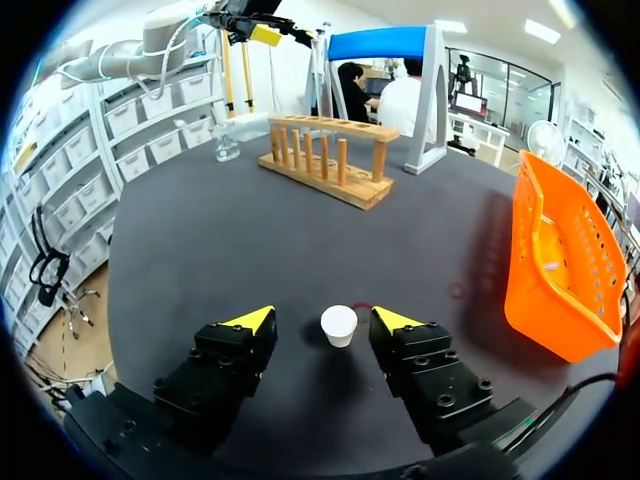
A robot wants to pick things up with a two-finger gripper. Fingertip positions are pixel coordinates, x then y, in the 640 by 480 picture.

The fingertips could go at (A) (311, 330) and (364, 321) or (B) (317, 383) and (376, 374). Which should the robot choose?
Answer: A

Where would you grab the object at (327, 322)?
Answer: [[307, 331], [372, 331]]

